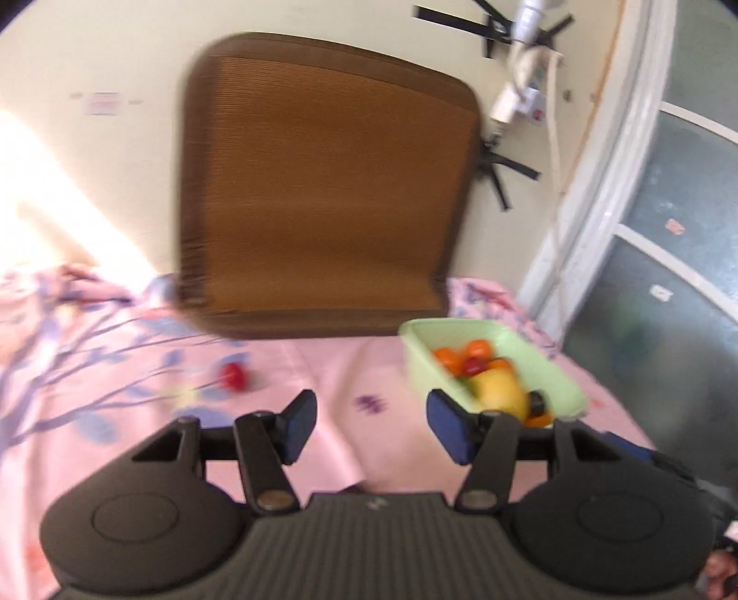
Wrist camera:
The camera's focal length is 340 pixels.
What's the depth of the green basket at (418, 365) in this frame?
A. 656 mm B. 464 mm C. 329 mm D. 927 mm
C
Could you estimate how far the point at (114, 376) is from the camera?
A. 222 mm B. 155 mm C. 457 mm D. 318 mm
A
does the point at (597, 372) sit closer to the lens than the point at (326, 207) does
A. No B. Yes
A
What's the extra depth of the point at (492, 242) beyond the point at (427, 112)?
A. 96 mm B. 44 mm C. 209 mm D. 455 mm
C
